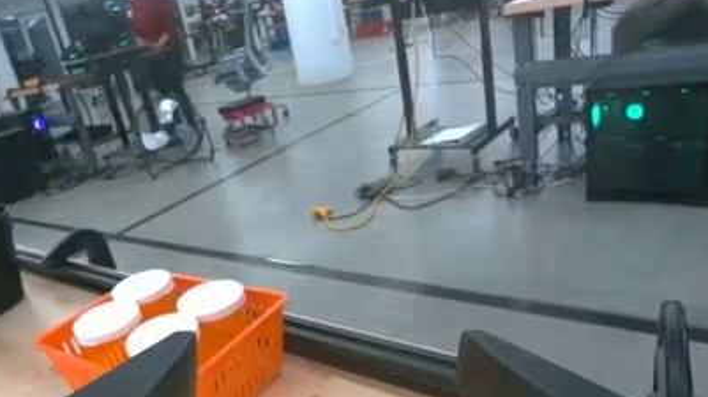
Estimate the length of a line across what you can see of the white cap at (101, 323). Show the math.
Real size: about 4.6 cm
Edge pixels: (73, 333), (138, 312)
Apparent size = sqrt((138 - 73)^2 + (333 - 312)^2) = 68 px
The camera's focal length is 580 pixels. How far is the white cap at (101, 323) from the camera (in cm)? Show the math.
Depth = focal length * real size / apparent size = 580 * 4.6 / 68 = 39.2 cm
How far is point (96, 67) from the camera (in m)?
4.64
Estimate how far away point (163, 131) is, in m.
4.63
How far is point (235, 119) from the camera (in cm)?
473.9
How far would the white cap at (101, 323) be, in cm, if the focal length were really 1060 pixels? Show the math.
Depth = focal length * real size / apparent size = 1060 * 4.6 / 68 = 71.7 cm
